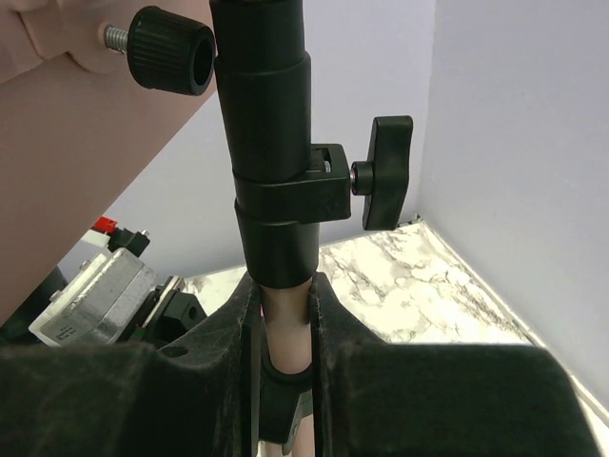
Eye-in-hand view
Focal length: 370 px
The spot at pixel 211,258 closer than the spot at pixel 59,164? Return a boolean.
false
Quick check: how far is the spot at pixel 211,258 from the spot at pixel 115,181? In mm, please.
They're about 640 millimetres apart.
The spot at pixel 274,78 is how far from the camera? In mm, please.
90 millimetres.
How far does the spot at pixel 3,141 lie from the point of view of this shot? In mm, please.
95 millimetres or so.
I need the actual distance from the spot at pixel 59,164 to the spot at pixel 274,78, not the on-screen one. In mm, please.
It comes to 71 millimetres.
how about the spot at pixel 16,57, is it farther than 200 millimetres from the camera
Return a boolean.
false
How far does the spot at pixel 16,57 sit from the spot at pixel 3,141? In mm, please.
Best guess: 21 millimetres.
